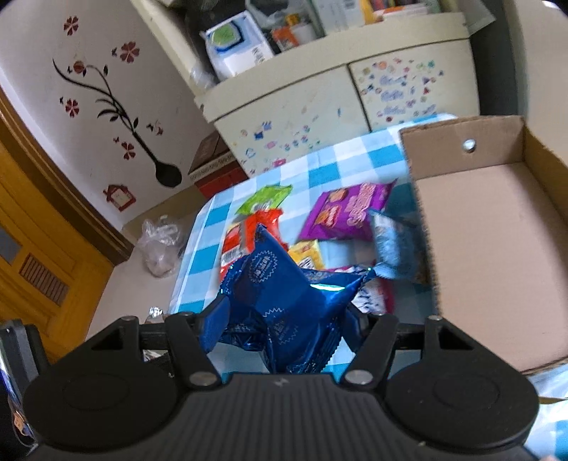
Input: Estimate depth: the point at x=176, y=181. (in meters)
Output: About 1.110 m.
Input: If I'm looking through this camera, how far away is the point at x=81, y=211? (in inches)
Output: About 40.6 in.
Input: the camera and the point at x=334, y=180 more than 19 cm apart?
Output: yep
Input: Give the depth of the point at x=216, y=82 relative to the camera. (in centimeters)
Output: About 42.8 cm from the camera.
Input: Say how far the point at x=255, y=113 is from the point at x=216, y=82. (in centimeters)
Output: Straight line: 10.2 cm.
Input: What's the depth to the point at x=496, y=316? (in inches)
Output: 6.7 in, roughly.
